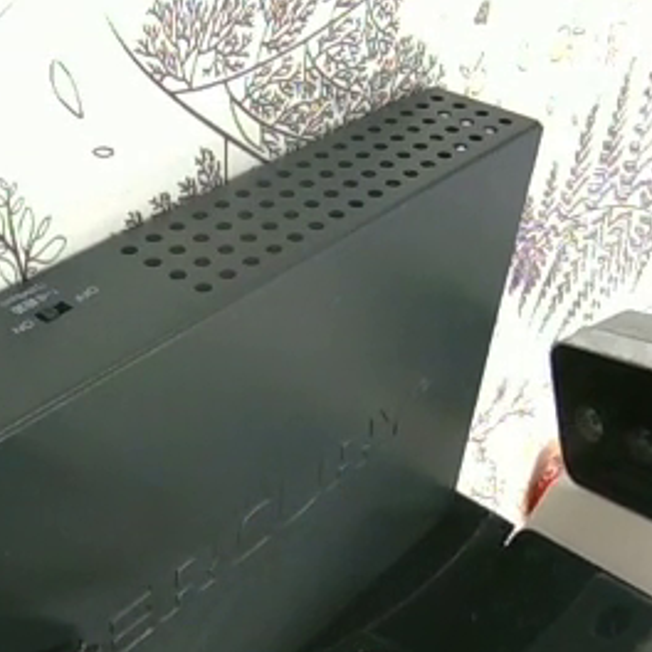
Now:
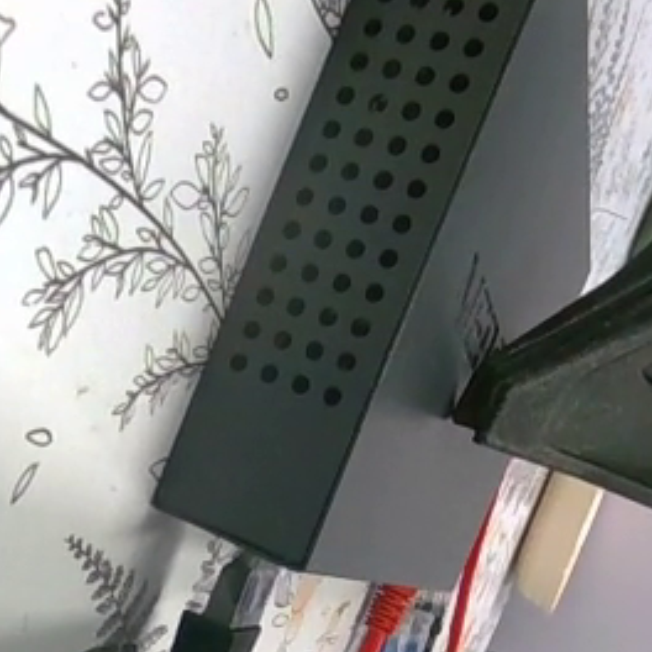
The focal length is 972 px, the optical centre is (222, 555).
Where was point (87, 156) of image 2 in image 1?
out of view
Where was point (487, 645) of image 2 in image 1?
out of view
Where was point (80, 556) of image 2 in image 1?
out of view
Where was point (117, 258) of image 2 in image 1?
out of view
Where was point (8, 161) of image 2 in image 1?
out of view
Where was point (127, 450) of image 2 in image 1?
out of view
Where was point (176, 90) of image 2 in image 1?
out of view
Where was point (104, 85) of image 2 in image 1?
out of view
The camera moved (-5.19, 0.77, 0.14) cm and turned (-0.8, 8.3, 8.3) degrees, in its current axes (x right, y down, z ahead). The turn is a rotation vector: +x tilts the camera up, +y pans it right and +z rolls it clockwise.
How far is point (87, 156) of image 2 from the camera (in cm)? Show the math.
Match in image 1: out of view, so can't triangulate
Depth ≈ 9.8 cm
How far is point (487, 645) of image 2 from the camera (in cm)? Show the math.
Match in image 1: out of view, so can't triangulate
Depth ≈ 81.5 cm
